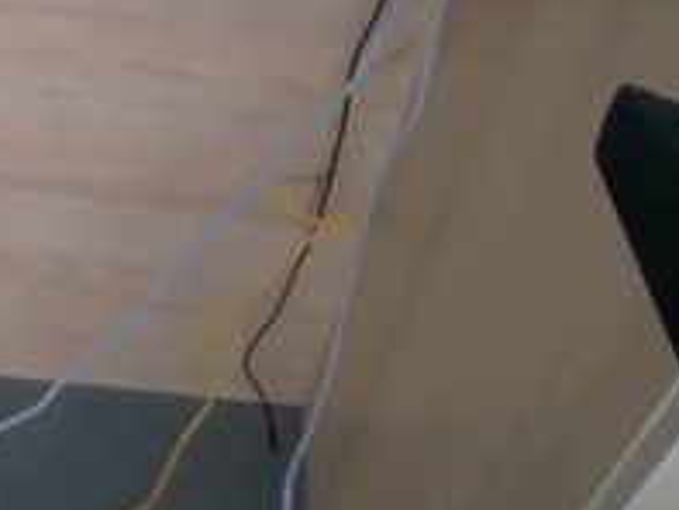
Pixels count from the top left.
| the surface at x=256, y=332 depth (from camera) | 124.3 cm |
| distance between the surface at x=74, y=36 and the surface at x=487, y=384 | 44.7 cm |
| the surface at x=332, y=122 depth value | 103.2 cm |
